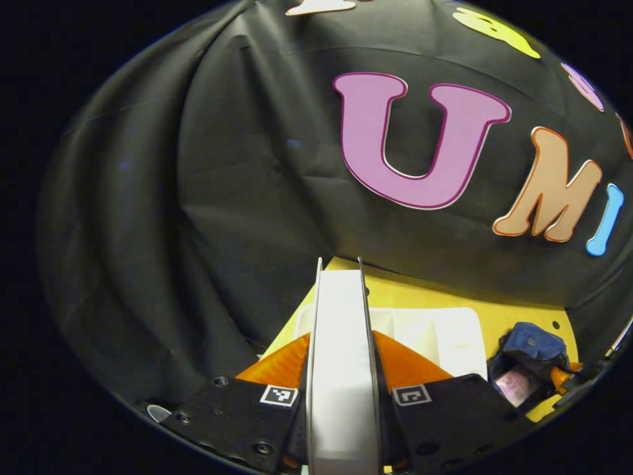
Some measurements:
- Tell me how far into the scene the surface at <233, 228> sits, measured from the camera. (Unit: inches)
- 19.8 in
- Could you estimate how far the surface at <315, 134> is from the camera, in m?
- 0.399 m
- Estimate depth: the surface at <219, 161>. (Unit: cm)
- 40.8 cm
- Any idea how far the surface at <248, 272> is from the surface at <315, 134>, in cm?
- 43.3 cm
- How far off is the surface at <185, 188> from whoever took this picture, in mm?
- 394 mm
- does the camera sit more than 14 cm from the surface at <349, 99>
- Yep
